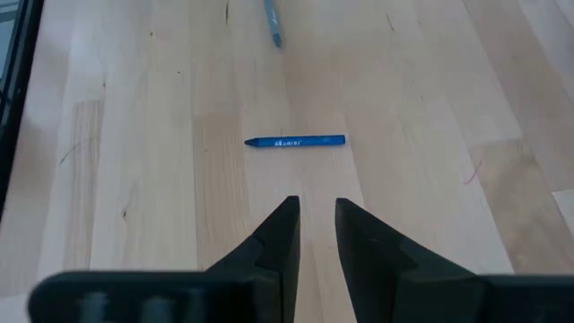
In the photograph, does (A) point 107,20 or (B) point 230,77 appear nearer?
(B) point 230,77

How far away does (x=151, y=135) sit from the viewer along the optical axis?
0.271 meters

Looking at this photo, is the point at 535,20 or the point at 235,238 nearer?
the point at 235,238

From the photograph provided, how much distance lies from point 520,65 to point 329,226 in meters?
0.225

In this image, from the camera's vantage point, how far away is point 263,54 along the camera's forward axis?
289 millimetres

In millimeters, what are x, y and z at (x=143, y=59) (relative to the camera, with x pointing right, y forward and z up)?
(-149, 303, 105)

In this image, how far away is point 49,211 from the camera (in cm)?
25.6

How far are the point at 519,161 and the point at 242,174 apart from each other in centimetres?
22.5

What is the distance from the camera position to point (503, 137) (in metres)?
0.238

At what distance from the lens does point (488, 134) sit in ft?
0.788

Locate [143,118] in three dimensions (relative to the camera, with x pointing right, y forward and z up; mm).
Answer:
(-136, 278, 39)

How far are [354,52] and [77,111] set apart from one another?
11.05 inches

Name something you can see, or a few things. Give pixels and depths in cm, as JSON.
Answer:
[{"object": "slim blue stick", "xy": [296, 142], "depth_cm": 25.2}]

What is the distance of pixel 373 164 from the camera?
0.241 meters

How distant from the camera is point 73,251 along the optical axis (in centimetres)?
24.1

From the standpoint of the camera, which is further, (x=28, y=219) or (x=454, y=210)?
(x=28, y=219)

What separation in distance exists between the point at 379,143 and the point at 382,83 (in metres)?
0.059

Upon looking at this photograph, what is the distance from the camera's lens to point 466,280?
0.041 m
